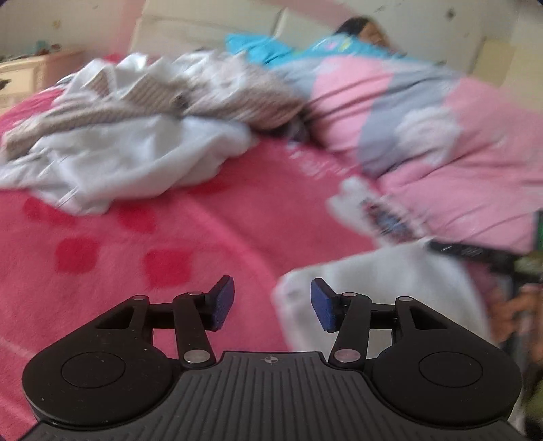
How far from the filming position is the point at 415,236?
399mm

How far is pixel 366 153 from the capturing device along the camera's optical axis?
483 mm

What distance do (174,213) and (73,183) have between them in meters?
0.120

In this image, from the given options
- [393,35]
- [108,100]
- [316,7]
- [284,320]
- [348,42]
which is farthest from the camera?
[393,35]

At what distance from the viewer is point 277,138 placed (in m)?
0.506

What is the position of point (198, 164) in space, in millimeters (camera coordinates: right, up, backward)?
(-92, 72, -296)

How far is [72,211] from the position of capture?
20.1 centimetres

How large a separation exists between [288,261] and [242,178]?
15.0 cm

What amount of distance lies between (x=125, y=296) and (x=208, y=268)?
0.252 ft

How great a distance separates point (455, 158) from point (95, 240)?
21.86 inches

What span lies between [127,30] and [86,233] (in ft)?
3.765

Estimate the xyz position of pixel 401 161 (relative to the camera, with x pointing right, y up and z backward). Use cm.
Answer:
(25.6, 12.1, -45.0)

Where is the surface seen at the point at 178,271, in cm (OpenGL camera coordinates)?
(-8.1, -4.2, -20.1)

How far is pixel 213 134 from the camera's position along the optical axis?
33.7 cm

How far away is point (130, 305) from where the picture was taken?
84 mm

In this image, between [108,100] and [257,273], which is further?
[108,100]

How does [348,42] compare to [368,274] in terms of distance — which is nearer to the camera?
[368,274]

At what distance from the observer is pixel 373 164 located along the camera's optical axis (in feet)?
1.614

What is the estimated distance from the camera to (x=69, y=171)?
20.2 centimetres

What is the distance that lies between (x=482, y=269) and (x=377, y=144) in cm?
30.1

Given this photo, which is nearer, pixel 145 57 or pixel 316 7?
pixel 145 57

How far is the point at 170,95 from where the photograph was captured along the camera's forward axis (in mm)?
381

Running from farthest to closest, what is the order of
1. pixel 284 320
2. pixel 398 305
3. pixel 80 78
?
pixel 80 78 → pixel 284 320 → pixel 398 305
